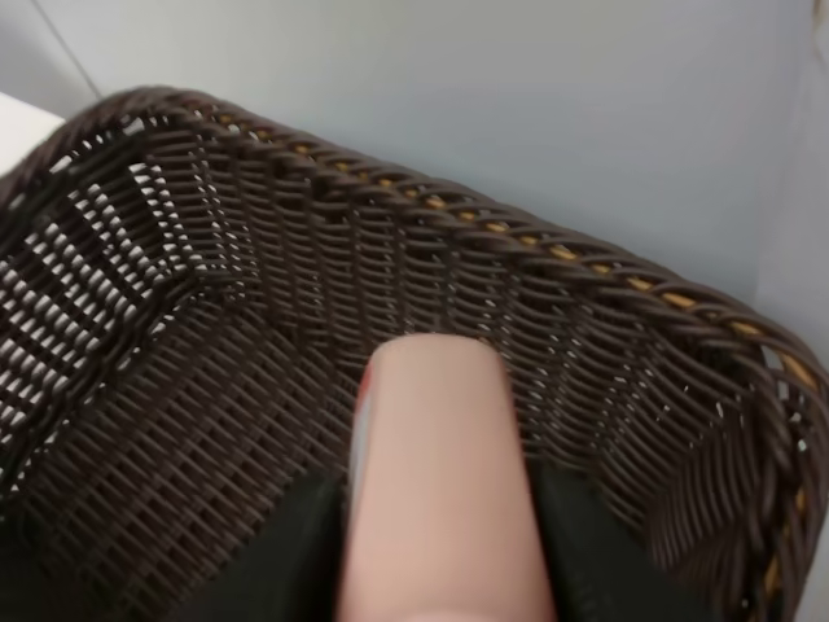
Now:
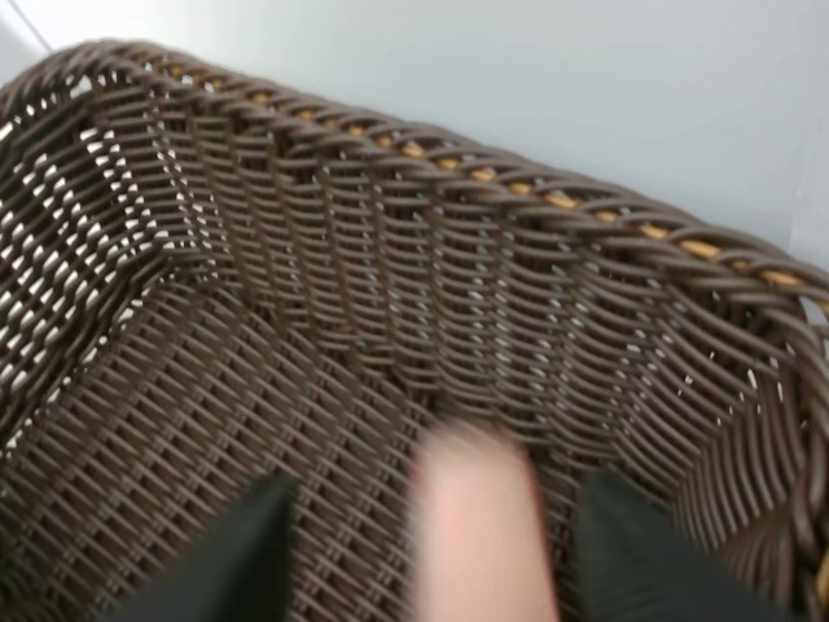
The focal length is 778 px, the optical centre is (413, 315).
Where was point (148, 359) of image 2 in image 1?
[178, 369]
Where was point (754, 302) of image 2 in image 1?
[722, 347]
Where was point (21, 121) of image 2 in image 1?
[78, 154]
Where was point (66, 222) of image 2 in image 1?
[111, 244]
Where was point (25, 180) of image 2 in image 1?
[78, 206]
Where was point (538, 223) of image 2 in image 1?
[542, 271]
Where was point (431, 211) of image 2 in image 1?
[449, 255]
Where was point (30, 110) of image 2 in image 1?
[87, 145]
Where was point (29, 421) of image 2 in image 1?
[66, 421]
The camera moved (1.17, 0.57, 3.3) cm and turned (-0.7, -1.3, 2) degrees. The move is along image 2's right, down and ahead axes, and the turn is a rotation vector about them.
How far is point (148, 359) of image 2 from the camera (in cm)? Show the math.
Match in image 1: (178, 369)
Lens distortion: small
Corrected for the turn = (178, 369) rotated by (0.7, 1.3, -2) degrees = (199, 367)
Disparity in x = 199 - 148 = 51 px
Pixels from centre = 199 - 413 = -214 px
Depth = (focal length × move right - pixels from centre × move ahead) / disparity = (778 × 1.17 - (-214) × 3.3) / 51 = (910.26 - (-706.2)) / 51 = 1616.46 / 51 = 31.7 cm
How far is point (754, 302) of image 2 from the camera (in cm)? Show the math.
Match in image 1: (722, 347)
Lens distortion: small
Corrected for the turn = (722, 347) rotated by (0.7, 1.3, -2) degrees = (743, 327)
Disparity in y = 327 - 302 = 25 px
Pixels from centre = 327 - 315 = 12 px
Depth = (focal length × move down - pixels from centre × move ahead) / disparity = (778 × 0.57 - 12 × 3.3) / 25 = (443.46 - 39.6) / 25 = 403.86 / 25 = 16.2 cm
